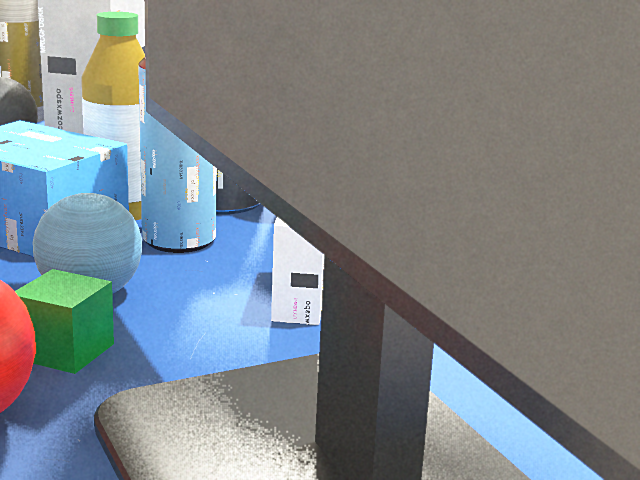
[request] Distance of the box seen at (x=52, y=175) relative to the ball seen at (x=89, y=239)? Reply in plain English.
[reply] About 9.5 centimeters, straight-line.
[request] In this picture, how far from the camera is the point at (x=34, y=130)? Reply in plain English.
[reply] It's 76.6 centimeters away.
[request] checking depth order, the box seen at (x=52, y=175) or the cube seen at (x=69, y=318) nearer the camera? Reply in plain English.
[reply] The cube.
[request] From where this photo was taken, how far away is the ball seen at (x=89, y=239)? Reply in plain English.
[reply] 60.9 centimeters or so.
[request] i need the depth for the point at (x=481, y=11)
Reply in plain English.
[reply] I'd estimate 30.7 centimeters.
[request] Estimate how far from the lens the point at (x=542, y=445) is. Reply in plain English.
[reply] Approximately 51.1 centimeters.
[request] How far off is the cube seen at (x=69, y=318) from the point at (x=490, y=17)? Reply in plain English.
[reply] My estimate is 32.3 centimeters.
